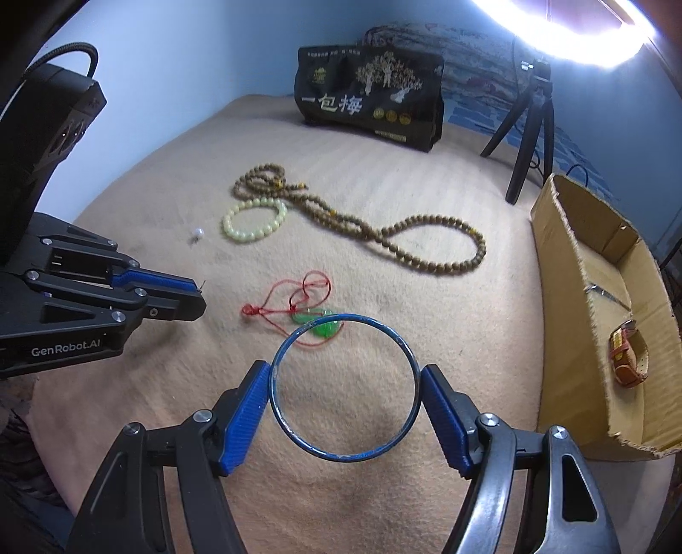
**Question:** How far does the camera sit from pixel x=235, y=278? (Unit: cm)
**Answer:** Depth: 18.2 centimetres.

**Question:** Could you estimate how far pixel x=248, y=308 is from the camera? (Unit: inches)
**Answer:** The camera is 6.5 inches from pixel x=248, y=308.

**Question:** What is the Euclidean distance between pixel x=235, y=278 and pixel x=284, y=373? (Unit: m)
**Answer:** About 0.084 metres.

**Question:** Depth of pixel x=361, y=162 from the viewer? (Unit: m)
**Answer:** 0.282 metres or so.

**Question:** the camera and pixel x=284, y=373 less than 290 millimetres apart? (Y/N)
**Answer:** Y

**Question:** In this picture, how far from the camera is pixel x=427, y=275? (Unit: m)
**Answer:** Maybe 0.182 metres.

